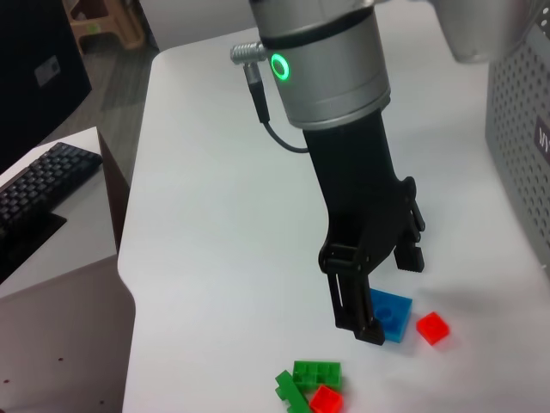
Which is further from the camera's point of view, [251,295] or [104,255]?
[104,255]

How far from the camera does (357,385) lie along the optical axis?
0.343m

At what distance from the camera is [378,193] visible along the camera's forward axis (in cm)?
28.9

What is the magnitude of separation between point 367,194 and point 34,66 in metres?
0.697

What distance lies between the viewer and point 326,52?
23.9 cm

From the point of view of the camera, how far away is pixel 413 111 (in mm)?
525

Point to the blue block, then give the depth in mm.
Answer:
(393, 317), 363 mm

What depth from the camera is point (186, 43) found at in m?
0.805

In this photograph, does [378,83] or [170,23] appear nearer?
[378,83]

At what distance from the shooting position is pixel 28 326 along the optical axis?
0.796 metres

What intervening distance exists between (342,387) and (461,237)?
152mm

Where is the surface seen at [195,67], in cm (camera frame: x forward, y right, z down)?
(68.6, -11.1, -18.6)

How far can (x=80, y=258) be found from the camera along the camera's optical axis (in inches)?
30.66

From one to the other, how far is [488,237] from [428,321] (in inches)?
3.61

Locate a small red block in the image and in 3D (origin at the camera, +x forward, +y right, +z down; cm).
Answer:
(431,327), at (35.3, 10.2, 7.9)

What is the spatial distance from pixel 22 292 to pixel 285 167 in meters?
0.477

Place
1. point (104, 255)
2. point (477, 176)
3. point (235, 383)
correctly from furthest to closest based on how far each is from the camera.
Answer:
1. point (104, 255)
2. point (477, 176)
3. point (235, 383)

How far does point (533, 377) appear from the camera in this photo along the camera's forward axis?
0.323 metres

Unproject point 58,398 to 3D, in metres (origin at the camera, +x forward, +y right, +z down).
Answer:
(0.918, -0.386, 0.330)
